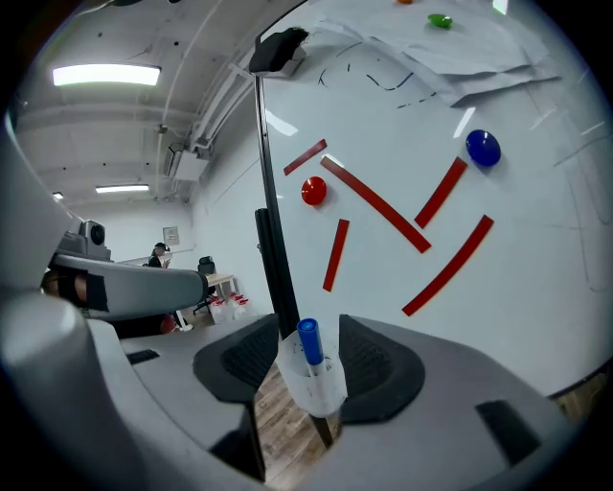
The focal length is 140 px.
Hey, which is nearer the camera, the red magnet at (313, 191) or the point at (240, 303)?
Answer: The red magnet at (313, 191).
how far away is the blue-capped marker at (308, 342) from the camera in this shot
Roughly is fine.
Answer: 10 centimeters.
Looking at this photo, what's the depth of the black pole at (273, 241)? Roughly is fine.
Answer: 19 centimeters.
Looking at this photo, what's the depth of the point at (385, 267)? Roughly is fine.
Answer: 12 centimeters.
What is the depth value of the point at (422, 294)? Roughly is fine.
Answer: 10 centimeters.
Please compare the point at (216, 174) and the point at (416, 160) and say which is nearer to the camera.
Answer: The point at (416, 160).
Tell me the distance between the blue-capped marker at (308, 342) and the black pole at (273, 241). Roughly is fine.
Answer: 13 centimeters.
